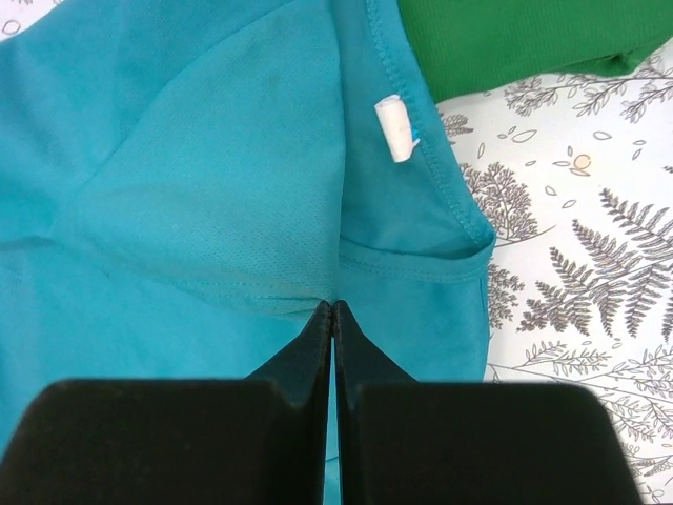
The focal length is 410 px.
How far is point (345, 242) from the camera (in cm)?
21.6
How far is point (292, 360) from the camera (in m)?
0.091
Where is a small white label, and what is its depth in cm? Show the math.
Position in the image: (395, 127)
Edges: (386, 96), (409, 158)
Size in the image = sqrt((409 - 386)**2 + (158 - 96)**2) = 66 px
True size ~ 2.8 cm
Depth = focal length * true size / size in the image = 410 * 2.8 / 66 = 17.4 cm
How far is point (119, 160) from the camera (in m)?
0.185
